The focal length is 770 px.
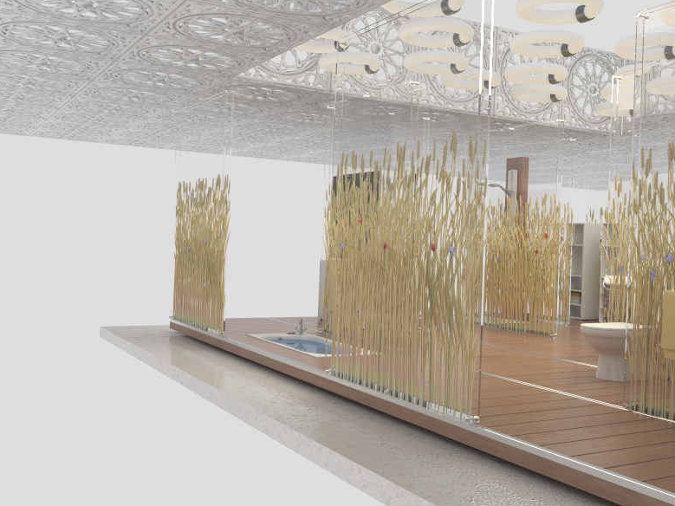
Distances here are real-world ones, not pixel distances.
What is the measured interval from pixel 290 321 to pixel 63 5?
5029 mm

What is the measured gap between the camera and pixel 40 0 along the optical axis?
5.97m

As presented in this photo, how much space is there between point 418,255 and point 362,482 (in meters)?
1.49

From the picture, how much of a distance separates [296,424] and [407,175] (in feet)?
5.84

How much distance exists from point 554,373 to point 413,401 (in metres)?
2.02

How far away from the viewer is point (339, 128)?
590cm

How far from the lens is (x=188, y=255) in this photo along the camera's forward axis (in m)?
9.16

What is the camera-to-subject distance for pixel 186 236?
9247mm

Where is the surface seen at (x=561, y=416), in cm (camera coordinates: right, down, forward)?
(139, 101, 472)

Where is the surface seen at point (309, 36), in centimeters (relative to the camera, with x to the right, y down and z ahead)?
(-24, -186, 661)

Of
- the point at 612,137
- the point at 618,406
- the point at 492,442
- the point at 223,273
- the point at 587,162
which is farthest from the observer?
the point at 587,162

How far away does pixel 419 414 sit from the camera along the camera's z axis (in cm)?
487

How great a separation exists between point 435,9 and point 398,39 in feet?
1.45

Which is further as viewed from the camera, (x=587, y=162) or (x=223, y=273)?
(x=587, y=162)

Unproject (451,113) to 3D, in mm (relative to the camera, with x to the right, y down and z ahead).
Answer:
(689, -844, 4627)

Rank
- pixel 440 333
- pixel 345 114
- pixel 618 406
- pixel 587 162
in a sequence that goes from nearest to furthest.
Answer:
pixel 440 333
pixel 618 406
pixel 345 114
pixel 587 162

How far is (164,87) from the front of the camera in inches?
361

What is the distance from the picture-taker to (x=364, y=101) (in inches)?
219

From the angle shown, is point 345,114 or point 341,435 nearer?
point 341,435

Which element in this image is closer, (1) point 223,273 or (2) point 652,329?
(2) point 652,329

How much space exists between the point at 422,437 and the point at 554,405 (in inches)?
37.8

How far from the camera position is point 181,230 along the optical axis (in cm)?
944

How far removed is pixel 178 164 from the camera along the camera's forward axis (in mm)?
9650
